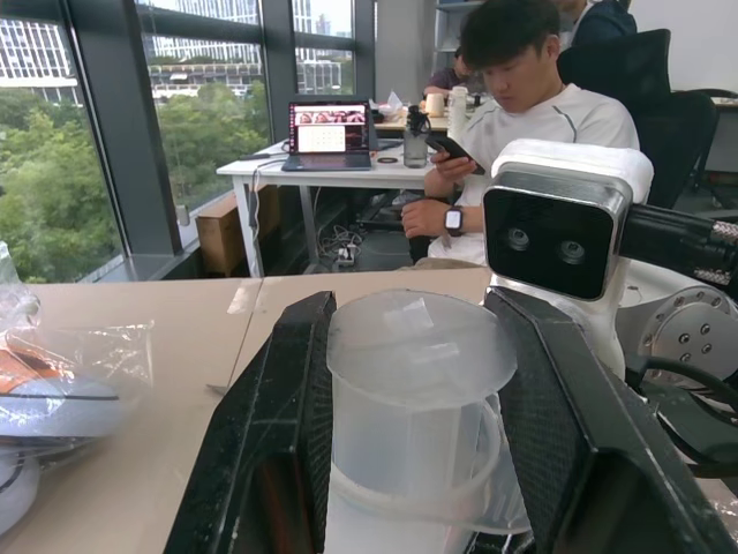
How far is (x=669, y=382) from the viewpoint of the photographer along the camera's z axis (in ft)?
0.705

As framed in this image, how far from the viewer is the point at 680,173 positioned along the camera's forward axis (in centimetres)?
89.8

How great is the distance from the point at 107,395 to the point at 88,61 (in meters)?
1.099

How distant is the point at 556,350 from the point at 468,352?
2.4 centimetres

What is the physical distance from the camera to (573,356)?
0.069 metres

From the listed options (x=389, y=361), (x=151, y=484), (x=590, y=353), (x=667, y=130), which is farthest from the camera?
(x=667, y=130)

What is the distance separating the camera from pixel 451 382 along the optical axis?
0.087m

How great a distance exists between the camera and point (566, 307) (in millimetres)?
148

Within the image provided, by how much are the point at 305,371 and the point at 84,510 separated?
332 mm

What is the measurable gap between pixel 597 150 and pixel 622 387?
101 millimetres

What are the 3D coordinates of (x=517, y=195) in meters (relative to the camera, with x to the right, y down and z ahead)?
(0.044, -0.026, 0.135)

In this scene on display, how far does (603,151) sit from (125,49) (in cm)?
130.7

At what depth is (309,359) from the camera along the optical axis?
7.3 centimetres

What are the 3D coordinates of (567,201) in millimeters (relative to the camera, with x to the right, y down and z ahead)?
(55, -22, 126)

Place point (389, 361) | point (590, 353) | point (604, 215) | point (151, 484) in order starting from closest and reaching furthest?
point (590, 353)
point (389, 361)
point (604, 215)
point (151, 484)

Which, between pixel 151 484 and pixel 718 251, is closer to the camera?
pixel 718 251

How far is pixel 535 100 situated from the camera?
39.48 inches

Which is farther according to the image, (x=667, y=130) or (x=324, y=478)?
(x=667, y=130)

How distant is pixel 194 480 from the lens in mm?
60

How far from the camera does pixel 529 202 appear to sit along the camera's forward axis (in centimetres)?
13.4

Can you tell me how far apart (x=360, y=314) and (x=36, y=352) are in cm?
32.9

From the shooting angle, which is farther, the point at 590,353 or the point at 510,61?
the point at 510,61

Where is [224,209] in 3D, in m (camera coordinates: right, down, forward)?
(-0.462, -0.233, 1.464)
